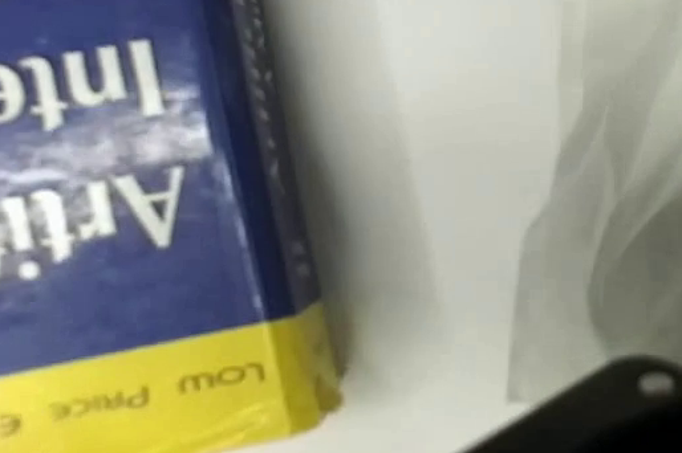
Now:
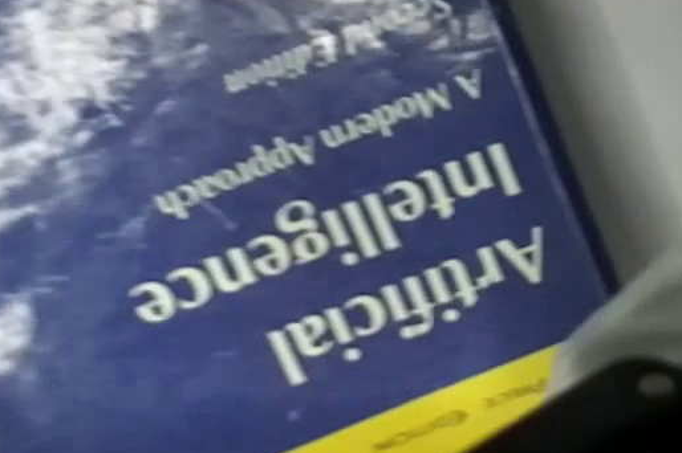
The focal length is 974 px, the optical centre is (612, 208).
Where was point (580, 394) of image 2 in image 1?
on the gripper
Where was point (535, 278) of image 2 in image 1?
[161, 239]
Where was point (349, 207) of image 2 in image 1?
out of view
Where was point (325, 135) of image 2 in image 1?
out of view
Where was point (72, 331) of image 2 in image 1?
out of view
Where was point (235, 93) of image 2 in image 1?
out of view
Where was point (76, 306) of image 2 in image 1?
out of view
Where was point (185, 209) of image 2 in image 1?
out of view
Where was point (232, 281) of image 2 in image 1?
out of view
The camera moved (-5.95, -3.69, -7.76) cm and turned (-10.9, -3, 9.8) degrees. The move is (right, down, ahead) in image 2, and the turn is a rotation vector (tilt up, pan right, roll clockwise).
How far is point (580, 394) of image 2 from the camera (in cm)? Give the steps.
Same point in image 1: it moves with the camera, so can't triangulate
Estimated depth ≈ 11.8 cm
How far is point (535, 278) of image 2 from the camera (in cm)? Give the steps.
Same point in image 1: (161, 239)
Lens distortion: small
Without the rotation = (161, 239) rotated by (10.9, 3, -9.8) degrees = (215, 126)
Parallax in x = 215 - 535 = -320 px
Pixels from centre = 215 - 612 = -397 px
Depth = (focal length × move right - pixels from centre × move ahead) / parallax = (974 × (-5.95) - (-397) × (-7.76)) / (-320) = (-5795.3 - 3080.72) / (-320) = -8876.02 / (-320) = 27.7 cm
